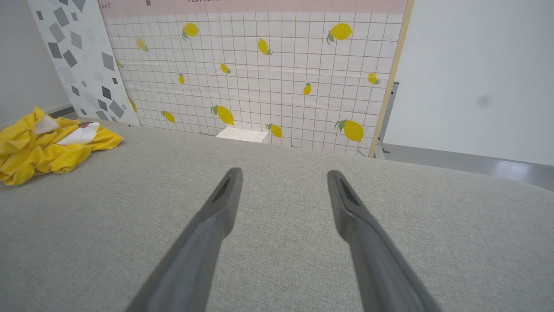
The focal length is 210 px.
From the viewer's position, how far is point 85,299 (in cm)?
19.0

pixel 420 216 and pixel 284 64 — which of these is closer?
pixel 420 216

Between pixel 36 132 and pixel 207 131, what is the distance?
733mm

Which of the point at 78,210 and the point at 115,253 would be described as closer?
the point at 115,253

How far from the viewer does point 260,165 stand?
0.370 meters

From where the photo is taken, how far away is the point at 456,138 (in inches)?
36.98

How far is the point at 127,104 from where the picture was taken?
3.837ft

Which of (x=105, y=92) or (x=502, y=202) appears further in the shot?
(x=105, y=92)

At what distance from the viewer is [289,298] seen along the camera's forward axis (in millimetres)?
189

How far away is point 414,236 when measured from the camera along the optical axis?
0.795 ft

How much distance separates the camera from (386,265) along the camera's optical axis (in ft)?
0.199

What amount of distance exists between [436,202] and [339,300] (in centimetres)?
20.8

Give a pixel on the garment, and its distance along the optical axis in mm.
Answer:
(43,147), 368 mm

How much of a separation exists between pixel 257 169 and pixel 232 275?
17.9cm

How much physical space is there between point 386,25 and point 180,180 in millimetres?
749

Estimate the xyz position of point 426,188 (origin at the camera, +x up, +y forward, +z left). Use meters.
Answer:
(-0.051, 0.321, -0.227)

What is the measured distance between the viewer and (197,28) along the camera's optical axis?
2.770ft

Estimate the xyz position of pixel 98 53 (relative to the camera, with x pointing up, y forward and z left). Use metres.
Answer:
(0.515, 1.042, 0.897)
